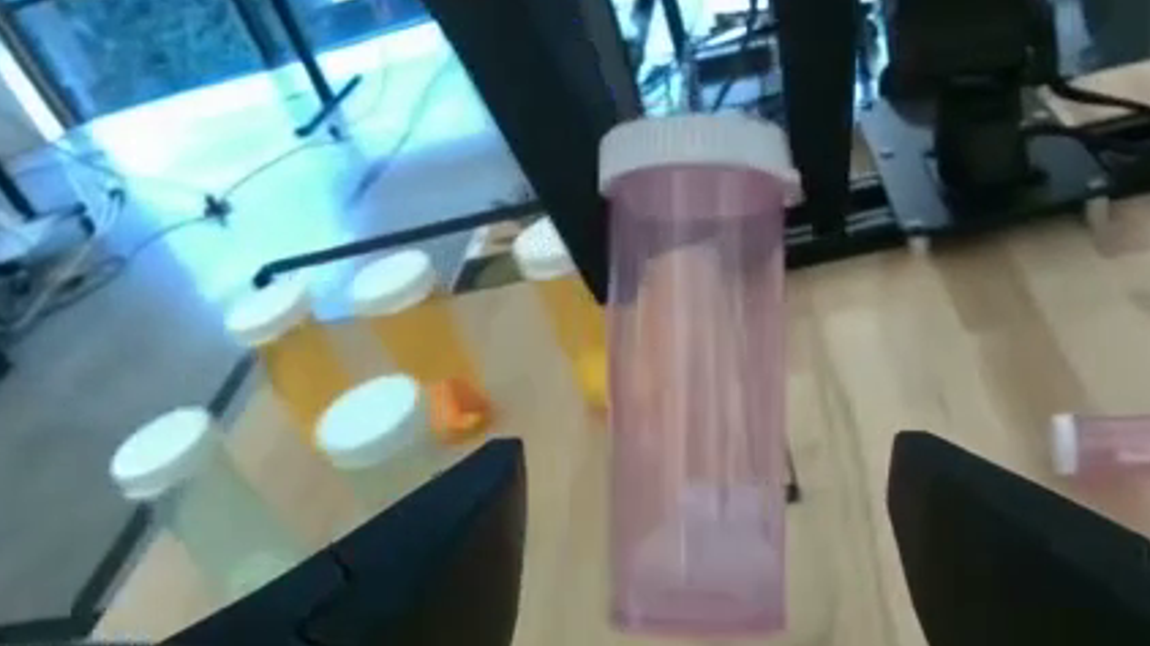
### What width must the gripper clear to close on the translucent pink white-capped bottle?
A) 10 mm B) 21 mm
B

### What does the translucent pink white-capped bottle measure lengthwise?
A) 21 mm B) 61 mm C) 36 mm D) 102 mm
B

